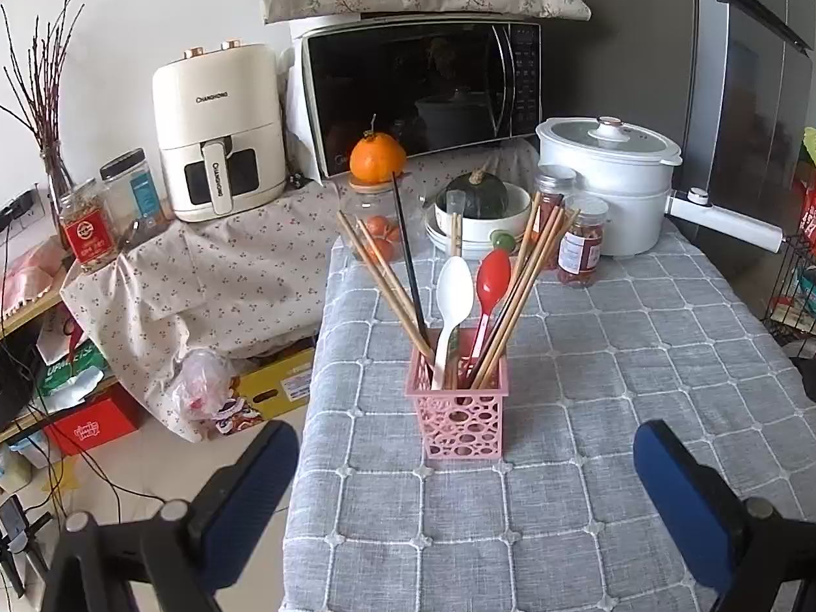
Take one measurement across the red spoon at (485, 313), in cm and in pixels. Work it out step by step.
Actual size ≈ 9.3 cm
Edge pixels: (476, 361), (498, 249)
Apparent size = √((498 − 476)² + (361 − 249)²) = 114 px
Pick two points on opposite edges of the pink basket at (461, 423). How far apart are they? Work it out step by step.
Actual size ≈ 7.0 cm
Edge pixels: (413, 402), (503, 411)
Apparent size = √((503 − 413)² + (411 − 402)²) = 90 px
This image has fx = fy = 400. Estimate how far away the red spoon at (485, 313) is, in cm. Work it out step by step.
Distance from the camera = focal length × actual size ÷ apparent size = 400 × 9.3 ÷ 114 = 32.6 cm
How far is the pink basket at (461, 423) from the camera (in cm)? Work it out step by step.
Distance from the camera = focal length × actual size ÷ apparent size = 400 × 7.0 ÷ 90 = 31.1 cm
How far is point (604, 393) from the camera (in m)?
0.401
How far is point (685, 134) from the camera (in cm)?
64.1
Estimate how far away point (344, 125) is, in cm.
56.7
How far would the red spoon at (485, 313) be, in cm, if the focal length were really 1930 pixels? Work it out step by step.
Distance from the camera = focal length × actual size ÷ apparent size = 1930 × 9.3 ÷ 114 = 157.4 cm
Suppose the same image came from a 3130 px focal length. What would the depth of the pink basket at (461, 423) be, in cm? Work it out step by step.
Distance from the camera = focal length × actual size ÷ apparent size = 3130 × 7.0 ÷ 90 = 243.4 cm
